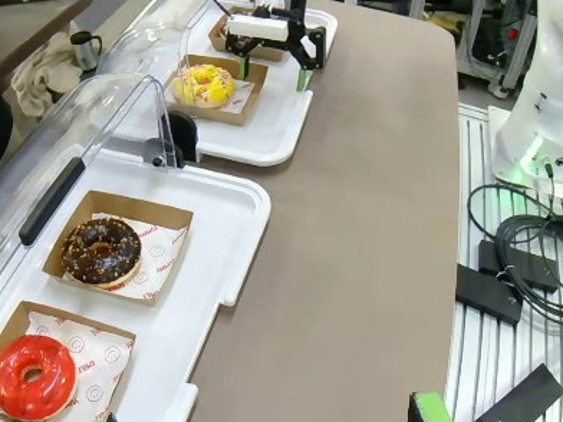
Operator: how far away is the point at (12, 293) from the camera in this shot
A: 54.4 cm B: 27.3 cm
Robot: A
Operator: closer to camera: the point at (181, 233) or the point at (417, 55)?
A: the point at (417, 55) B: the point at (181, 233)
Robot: B
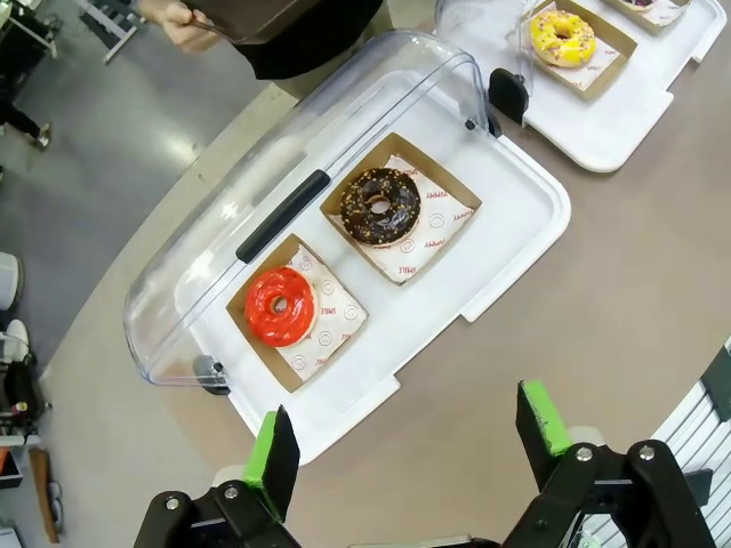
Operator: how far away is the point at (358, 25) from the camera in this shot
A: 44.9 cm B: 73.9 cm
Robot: B
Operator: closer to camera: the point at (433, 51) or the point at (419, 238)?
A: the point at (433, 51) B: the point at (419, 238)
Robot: A
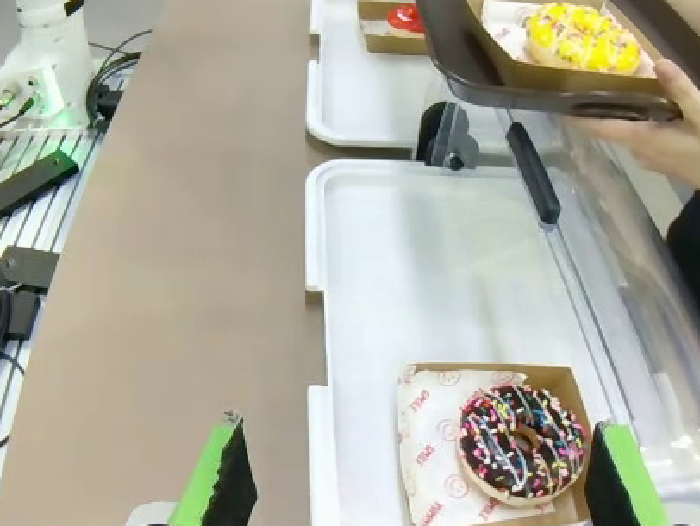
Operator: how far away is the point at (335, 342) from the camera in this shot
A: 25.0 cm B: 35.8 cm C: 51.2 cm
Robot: C
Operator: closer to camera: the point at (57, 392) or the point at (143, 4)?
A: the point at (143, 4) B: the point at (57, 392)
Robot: B
